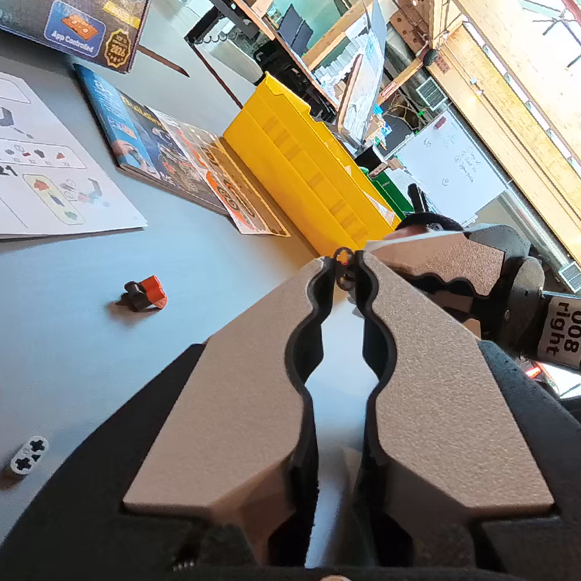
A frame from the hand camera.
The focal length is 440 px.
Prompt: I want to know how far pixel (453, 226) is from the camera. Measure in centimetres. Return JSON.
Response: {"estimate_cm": 22.0}

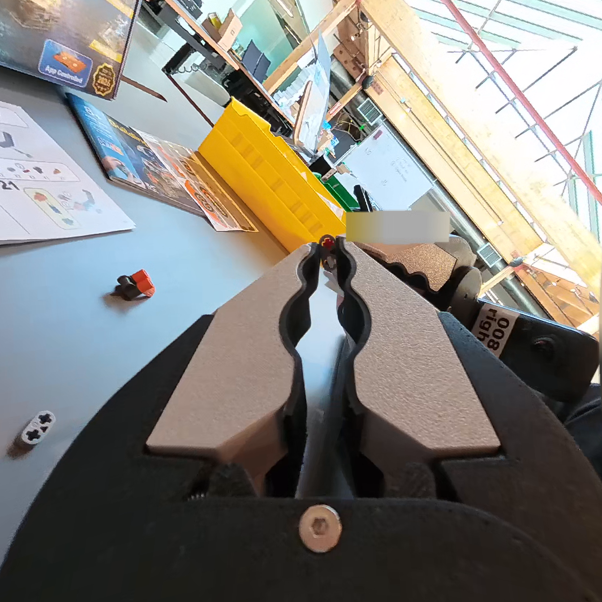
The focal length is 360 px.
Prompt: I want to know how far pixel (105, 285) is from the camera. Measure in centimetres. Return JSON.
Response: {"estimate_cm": 24.1}

